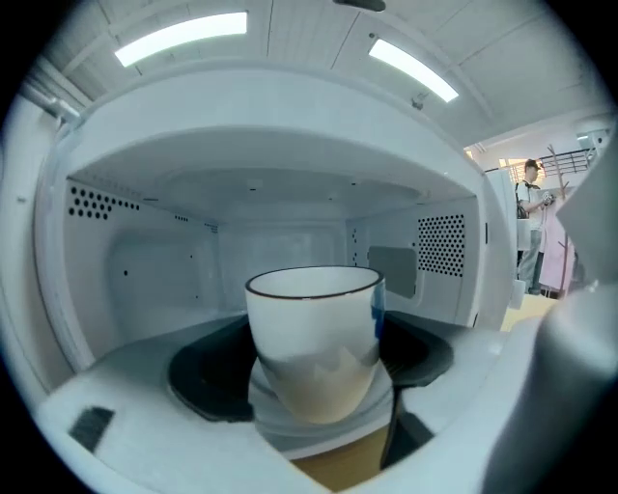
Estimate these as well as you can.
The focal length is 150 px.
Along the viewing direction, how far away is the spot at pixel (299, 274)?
Its depth is about 105 millimeters.
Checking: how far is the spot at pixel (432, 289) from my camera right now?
Estimated at 144 millimeters.
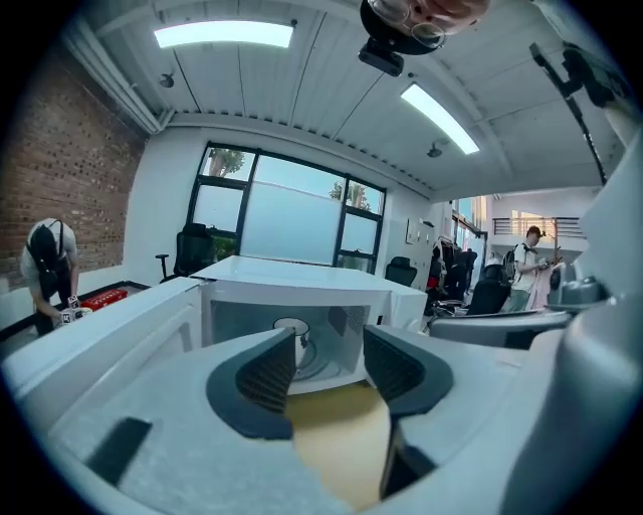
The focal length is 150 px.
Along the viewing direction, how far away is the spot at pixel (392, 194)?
Its depth is about 2812 millimeters.
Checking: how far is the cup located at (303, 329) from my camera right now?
Estimated at 296 millimeters.
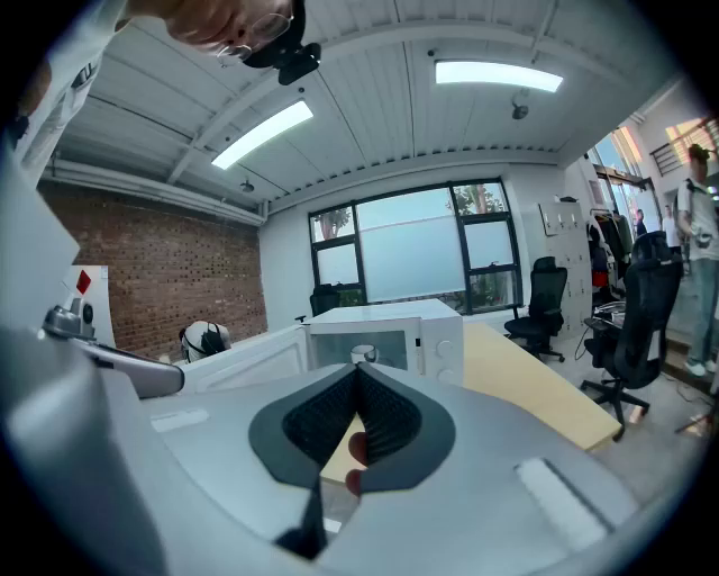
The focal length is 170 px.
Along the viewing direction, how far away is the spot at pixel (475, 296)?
Its depth is about 2375 millimeters.
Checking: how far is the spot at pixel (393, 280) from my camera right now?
Estimated at 2747 millimeters.
